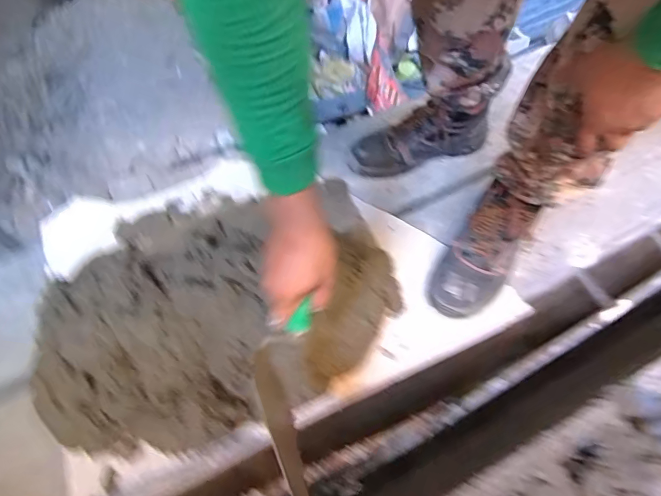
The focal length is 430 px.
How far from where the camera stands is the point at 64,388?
557 millimetres

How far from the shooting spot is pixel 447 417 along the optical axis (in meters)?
0.894

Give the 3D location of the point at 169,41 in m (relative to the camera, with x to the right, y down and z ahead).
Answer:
(-0.770, -0.987, 2.044)

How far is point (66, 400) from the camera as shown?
55.4 centimetres

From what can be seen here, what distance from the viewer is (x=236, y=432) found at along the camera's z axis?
1.898ft

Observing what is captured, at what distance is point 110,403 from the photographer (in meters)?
0.538

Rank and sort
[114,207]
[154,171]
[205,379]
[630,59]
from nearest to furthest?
[630,59] → [205,379] → [114,207] → [154,171]

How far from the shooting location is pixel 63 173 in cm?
180.4

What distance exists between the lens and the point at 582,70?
1.558 ft

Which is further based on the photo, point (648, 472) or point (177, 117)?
point (177, 117)

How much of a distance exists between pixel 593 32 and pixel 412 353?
46.9cm

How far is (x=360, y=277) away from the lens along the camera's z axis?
656 millimetres

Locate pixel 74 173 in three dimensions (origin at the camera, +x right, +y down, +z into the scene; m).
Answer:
(-1.075, -0.312, 1.788)

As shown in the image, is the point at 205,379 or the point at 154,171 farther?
the point at 154,171

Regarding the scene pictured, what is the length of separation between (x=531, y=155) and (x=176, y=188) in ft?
1.991

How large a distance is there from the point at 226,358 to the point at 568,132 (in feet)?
1.754

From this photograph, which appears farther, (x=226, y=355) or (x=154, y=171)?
(x=154, y=171)

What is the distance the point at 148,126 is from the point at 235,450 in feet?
5.270

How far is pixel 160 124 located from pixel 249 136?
65.05 inches

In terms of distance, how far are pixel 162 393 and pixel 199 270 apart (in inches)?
6.82

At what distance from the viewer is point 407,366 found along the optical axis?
0.647 metres

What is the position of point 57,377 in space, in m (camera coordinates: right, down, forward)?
(-0.357, 0.169, 0.559)

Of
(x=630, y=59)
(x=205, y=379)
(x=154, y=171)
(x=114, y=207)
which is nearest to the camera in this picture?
(x=630, y=59)
